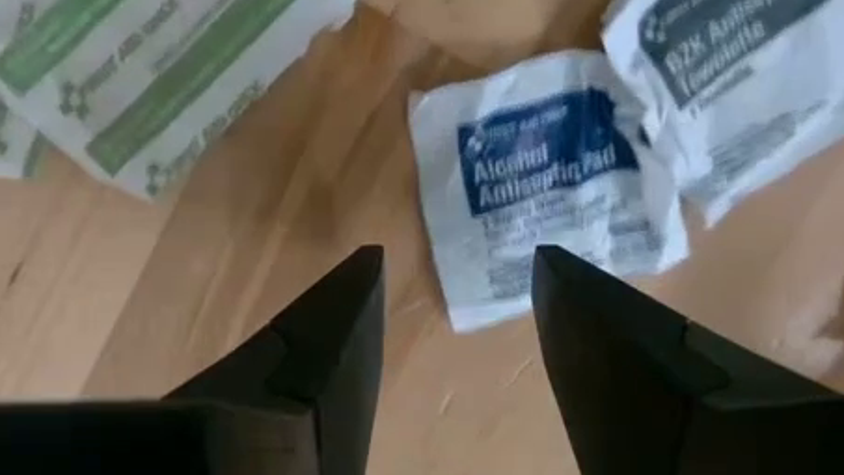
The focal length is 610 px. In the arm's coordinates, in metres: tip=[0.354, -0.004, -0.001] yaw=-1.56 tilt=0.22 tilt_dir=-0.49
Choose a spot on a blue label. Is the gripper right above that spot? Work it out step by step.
Blue label: at (543, 183)
Going straight down, the gripper lands at: (457, 256)
Gap right in the picture: about 0.016 m
Gap up in the picture: about 0.014 m
Picture right, in the arm's axes = (cos(yaw), sin(yaw)) = (cos(-1.56), sin(-1.56)) = (0.011, -1.000)
Picture up, in the arm's axes = (-sin(yaw), cos(yaw)) = (1.000, 0.011)
Move = gap right * picture right + gap up * picture up = 0.016 * (0.011, -1.000) + 0.014 * (1.000, 0.011) = (0.014, -0.016) m
New position = tip + move = (0.354, -0.004) + (0.014, -0.016) = (0.368, -0.020) m
Length of the move = sqrt(0.014^2 + (-0.016)^2) = 0.021 m
Lined up (within 0.02 m)? 0.021 >= 0.02, so no
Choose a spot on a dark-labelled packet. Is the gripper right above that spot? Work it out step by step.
Dark-labelled packet: at (753, 15)
Going straight down, the gripper lands at: (457, 256)
Gap right in the picture: about 0.055 m
Gap up in the picture: about 0.045 m
Picture right, in the arm's axes = (cos(yaw), sin(yaw)) = (cos(-1.56), sin(-1.56)) = (0.011, -1.000)
Picture up, in the arm's axes = (-sin(yaw), cos(yaw)) = (1.000, 0.011)
Move = gap right * picture right + gap up * picture up = 0.055 * (0.011, -1.000) + 0.045 * (1.000, 0.011) = (0.046, -0.055) m
New position = tip + move = (0.354, -0.004) + (0.046, -0.055) = (0.400, -0.059) m
Length of the move = sqrt(0.046^2 + (-0.055)^2) = 0.072 m
Lined up (within 0.02 m)? 0.072 >= 0.02, so no
